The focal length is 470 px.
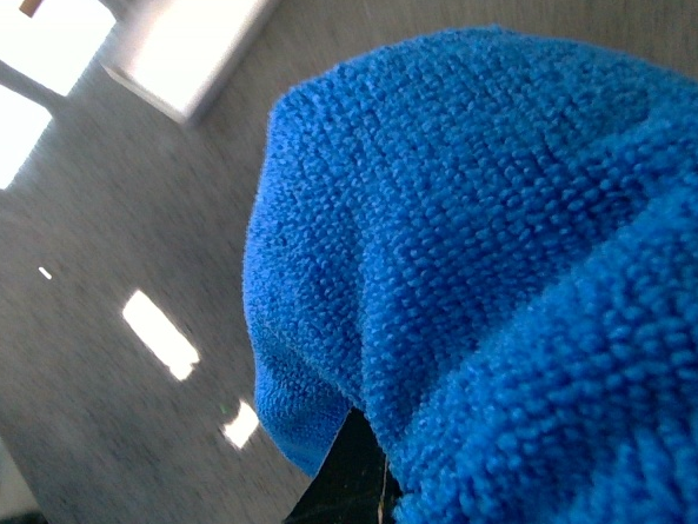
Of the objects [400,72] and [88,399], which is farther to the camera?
[88,399]

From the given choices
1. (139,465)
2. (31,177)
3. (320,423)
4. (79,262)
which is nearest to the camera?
(320,423)

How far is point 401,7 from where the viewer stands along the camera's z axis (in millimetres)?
291

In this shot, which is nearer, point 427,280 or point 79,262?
point 427,280

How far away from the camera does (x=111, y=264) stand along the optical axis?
34.0 cm

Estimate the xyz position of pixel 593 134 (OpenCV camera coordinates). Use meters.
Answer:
(0.032, -0.016, 0.060)

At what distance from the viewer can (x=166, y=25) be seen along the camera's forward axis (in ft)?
1.19

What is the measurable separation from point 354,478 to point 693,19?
0.918 ft

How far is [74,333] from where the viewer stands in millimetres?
339

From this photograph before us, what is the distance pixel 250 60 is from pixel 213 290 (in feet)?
0.53

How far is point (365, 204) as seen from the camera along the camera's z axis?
6.6cm

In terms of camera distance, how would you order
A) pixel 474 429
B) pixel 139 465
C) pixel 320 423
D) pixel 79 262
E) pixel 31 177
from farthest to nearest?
pixel 31 177 → pixel 79 262 → pixel 139 465 → pixel 320 423 → pixel 474 429

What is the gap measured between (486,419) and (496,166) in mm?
32

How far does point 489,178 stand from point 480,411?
0.097 ft

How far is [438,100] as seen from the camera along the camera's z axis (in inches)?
2.60

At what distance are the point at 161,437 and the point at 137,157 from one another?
0.664 feet

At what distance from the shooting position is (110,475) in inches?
11.91

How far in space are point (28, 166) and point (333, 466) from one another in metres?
0.44

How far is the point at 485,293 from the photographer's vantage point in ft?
0.20

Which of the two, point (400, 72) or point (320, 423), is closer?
point (400, 72)

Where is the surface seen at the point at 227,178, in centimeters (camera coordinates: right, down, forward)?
(-8.2, -5.6, 31.6)

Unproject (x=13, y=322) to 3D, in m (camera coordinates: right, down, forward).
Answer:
(-0.262, 0.047, 0.364)

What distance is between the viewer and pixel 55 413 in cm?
33.0
